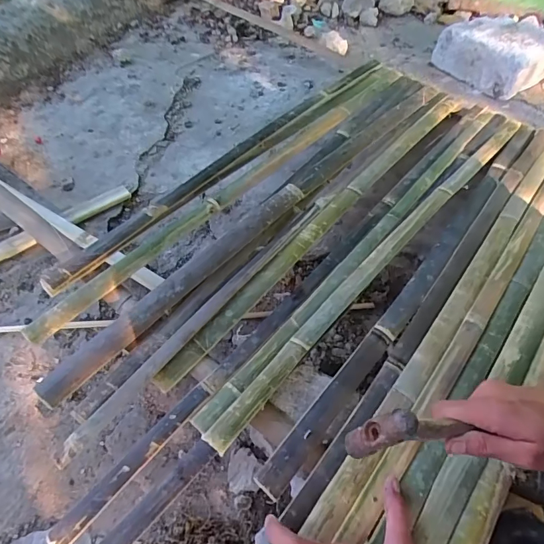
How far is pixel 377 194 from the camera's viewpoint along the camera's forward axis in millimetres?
786

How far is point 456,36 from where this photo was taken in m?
1.000

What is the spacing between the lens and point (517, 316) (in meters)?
0.576

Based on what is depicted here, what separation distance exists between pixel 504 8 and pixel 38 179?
139.2cm

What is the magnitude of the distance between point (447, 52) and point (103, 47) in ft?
3.096

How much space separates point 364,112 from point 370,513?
762 mm

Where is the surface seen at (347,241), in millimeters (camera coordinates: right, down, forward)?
(120, -49, 655)

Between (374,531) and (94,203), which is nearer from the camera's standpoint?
(374,531)

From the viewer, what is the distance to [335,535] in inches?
15.76

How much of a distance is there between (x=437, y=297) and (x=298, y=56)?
881 mm

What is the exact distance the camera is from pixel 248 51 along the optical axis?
3.988 feet

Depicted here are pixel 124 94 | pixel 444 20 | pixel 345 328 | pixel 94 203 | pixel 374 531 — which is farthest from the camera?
pixel 444 20

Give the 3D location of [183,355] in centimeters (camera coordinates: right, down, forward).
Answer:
(-10.8, 10.2, 50.7)

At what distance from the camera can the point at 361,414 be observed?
0.477m

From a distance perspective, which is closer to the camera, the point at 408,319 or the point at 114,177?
the point at 408,319

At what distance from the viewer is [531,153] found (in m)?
0.816

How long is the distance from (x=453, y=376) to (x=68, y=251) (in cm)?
54.4

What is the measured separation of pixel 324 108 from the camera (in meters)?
0.871

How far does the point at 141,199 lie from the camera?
820mm

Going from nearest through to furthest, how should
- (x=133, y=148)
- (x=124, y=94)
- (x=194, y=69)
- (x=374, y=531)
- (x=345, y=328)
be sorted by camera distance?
(x=374, y=531) < (x=345, y=328) < (x=133, y=148) < (x=124, y=94) < (x=194, y=69)

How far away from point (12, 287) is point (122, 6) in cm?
102.9

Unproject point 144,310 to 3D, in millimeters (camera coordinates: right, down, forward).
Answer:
(-161, 48, 525)
